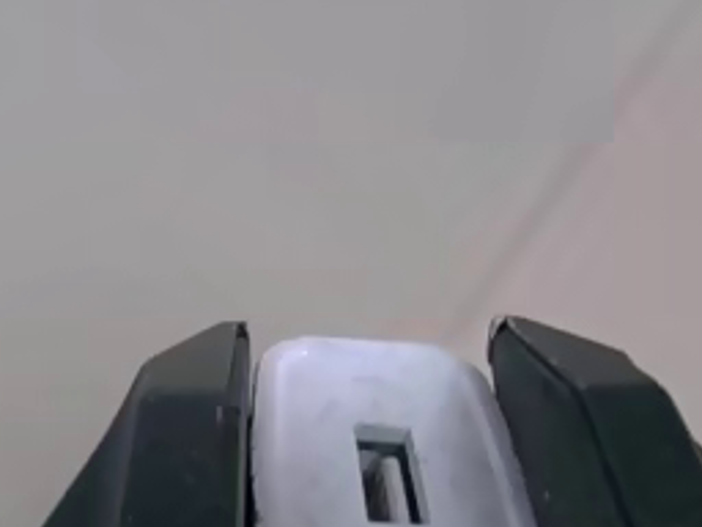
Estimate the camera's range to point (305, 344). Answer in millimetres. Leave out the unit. 95
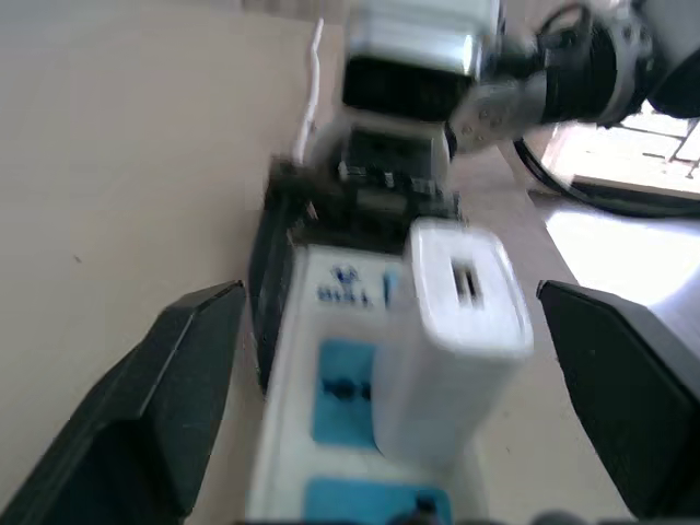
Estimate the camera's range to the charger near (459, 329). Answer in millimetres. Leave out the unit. 84
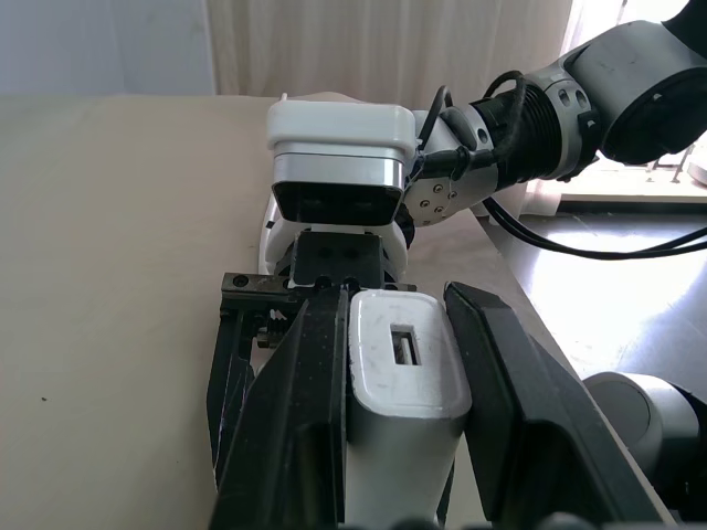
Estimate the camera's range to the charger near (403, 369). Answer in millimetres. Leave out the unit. 78
